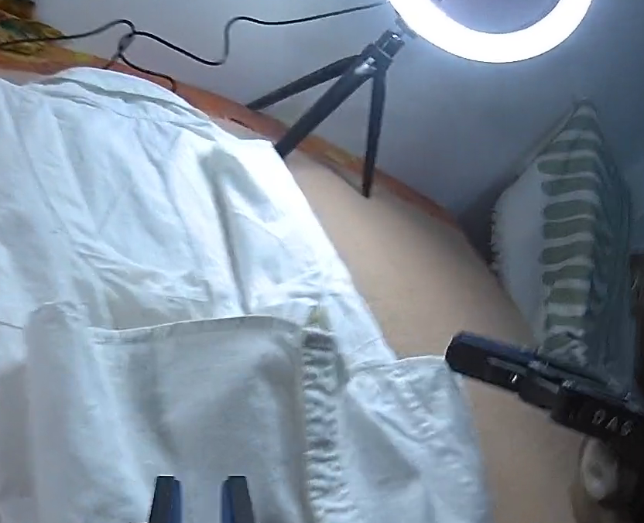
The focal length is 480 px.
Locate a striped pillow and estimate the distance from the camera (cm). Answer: (580, 225), 82.2 cm
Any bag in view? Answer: No.
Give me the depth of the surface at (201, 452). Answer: 16.0 cm.
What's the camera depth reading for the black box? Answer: No black box in view.
